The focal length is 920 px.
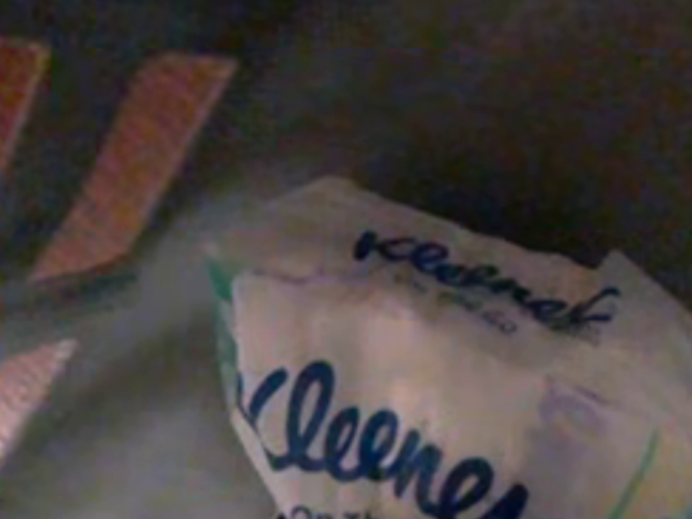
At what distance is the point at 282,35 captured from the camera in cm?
8.9

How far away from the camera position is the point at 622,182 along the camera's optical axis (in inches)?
3.41

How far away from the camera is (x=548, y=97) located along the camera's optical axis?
0.09 metres

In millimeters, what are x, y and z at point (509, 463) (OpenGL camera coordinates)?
(12, -15, -67)

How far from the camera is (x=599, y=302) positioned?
76mm

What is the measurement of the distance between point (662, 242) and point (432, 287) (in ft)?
0.09

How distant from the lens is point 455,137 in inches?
3.64

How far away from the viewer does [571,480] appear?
66 mm

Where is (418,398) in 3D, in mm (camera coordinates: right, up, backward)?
(6, -10, -69)

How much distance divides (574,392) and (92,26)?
4.6 centimetres

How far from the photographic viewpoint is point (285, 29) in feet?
0.29

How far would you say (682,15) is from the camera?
0.08 metres

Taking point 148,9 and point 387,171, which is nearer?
point 148,9

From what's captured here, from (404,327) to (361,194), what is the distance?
2.3 centimetres

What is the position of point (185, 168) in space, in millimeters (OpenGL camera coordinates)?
(-16, 9, -96)

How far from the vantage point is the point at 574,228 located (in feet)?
0.29

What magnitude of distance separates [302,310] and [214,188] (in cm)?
2.9

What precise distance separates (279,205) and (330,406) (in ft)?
0.08
